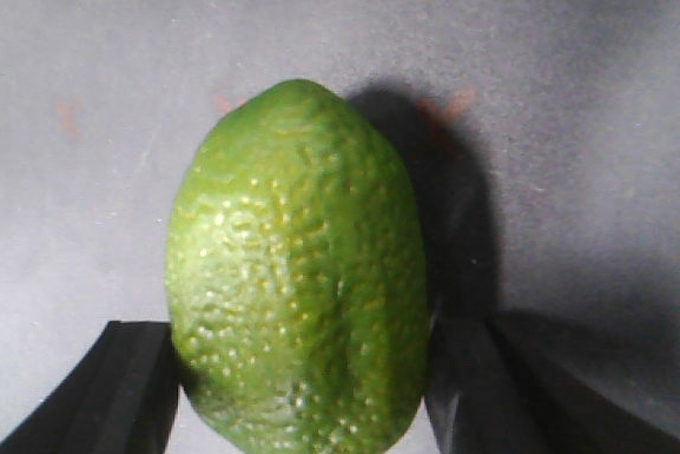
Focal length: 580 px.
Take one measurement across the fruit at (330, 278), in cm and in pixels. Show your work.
Real size: about 4.9 cm
Endpoints: (169, 301), (425, 266)
Apparent size = sqrt((425 - 169)^2 + (301 - 266)^2) = 258 px
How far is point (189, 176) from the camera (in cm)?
10.9
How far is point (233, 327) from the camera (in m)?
0.101
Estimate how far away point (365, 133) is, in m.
0.101
